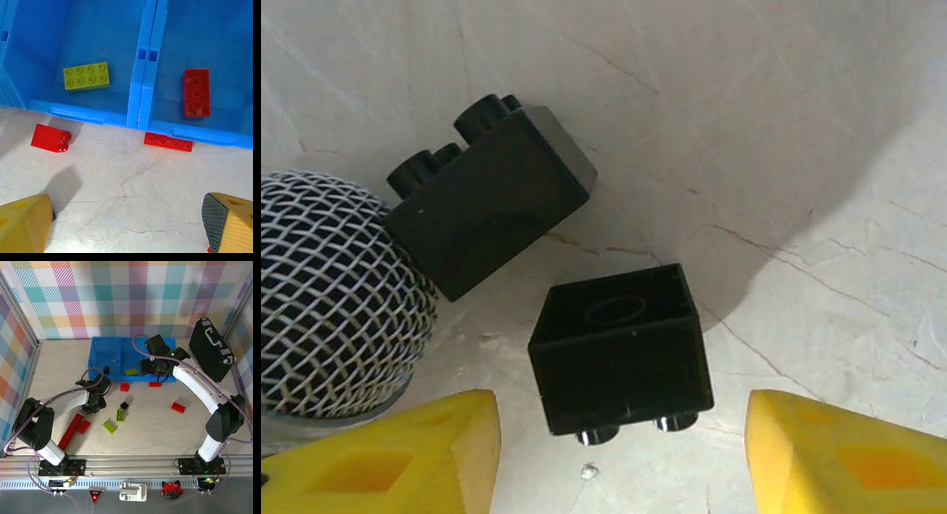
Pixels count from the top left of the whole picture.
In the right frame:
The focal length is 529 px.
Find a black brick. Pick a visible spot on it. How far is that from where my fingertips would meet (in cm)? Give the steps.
Where the fingertips would meet: at (621, 420), depth ≈ 9.3 cm
Black brick: at (619, 346), depth ≈ 9.3 cm
Ahead = object depth − fingertip depth = 9.3 − 9.3 = 0.0 cm
Right of the fingertips ≈ -0.1 cm
Down from the fingertips ≈ -1.3 cm
Straight-line distance = √(ahead² + right² + down²) = √(0.0² + (-0.1)² + (-1.3)²) = 1.3 cm
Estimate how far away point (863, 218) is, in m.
0.120
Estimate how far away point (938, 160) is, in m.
0.117
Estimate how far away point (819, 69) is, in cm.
11.3
